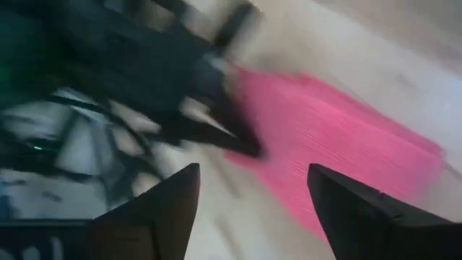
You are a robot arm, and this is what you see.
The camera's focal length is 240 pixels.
> left or right to line up w/ the pink cloth at pixel x=339, y=152?
[A] left [B] right
B
